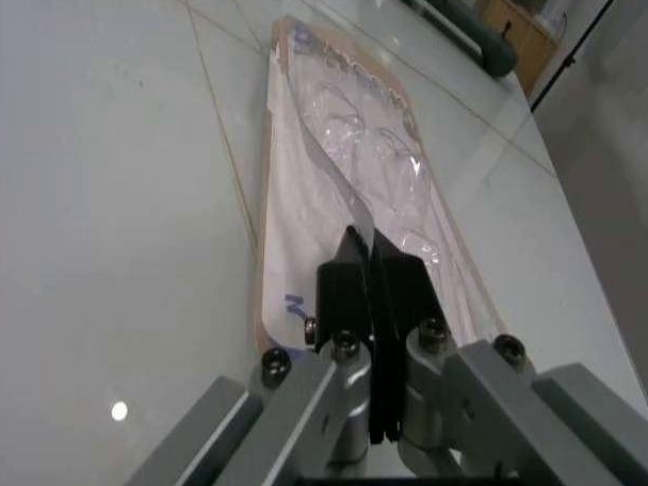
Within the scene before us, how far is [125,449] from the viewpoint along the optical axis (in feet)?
0.26

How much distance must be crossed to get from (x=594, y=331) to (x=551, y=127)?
167.5cm

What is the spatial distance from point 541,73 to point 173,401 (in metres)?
2.20

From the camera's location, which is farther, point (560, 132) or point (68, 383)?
point (560, 132)

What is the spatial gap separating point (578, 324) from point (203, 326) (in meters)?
0.23

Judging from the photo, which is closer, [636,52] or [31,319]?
[31,319]

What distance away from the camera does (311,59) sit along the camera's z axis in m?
0.20

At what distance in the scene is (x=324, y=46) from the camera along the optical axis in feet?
0.70

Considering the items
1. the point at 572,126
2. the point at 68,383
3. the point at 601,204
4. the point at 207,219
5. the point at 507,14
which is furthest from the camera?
the point at 507,14

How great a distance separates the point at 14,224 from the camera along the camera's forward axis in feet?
0.31

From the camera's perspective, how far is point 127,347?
0.294 ft

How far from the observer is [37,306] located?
8.5 cm

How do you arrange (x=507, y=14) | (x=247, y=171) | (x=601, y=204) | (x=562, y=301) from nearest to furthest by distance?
(x=247, y=171)
(x=562, y=301)
(x=601, y=204)
(x=507, y=14)

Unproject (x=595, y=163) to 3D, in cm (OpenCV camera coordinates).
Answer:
(95.1, -20.9, 119.2)

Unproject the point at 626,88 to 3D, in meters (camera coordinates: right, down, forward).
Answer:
(1.063, -0.406, 1.197)

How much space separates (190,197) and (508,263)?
18.7cm

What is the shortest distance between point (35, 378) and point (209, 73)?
13.1cm

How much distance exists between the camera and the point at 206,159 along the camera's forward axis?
14.1cm

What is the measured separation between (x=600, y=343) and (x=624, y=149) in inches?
47.72

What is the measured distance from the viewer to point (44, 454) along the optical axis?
71mm

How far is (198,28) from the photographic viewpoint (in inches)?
7.65

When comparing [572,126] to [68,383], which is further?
[572,126]

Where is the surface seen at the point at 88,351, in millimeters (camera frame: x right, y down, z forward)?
(-58, 20, 85)
